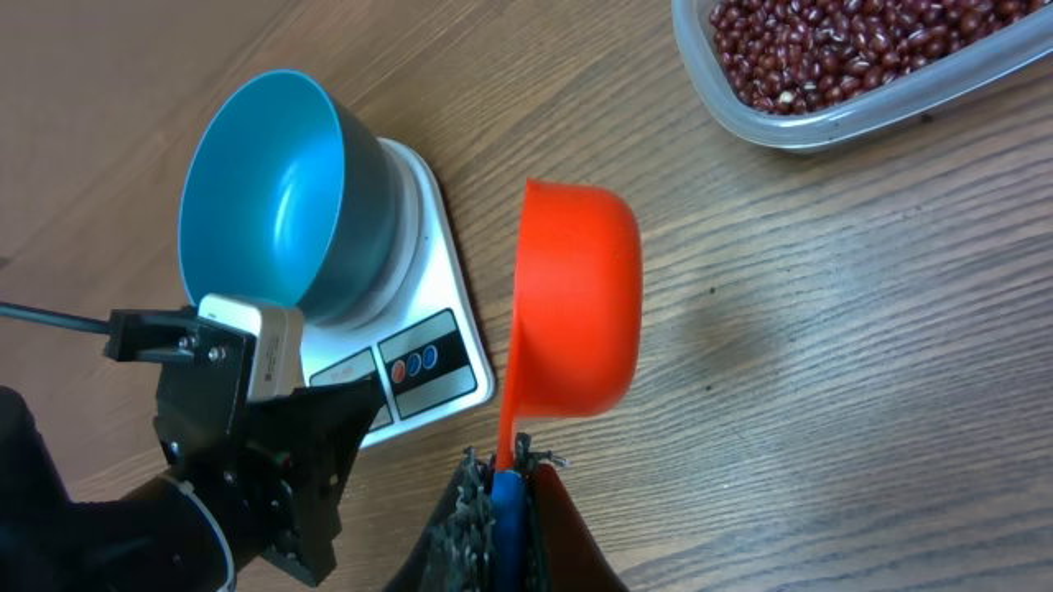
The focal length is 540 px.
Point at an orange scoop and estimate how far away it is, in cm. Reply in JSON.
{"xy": [579, 265], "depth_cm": 10.3}
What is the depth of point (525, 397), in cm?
10.5
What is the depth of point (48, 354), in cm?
68.5
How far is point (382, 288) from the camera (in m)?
0.351
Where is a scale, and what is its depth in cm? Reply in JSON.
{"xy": [403, 337], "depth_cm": 35.8}
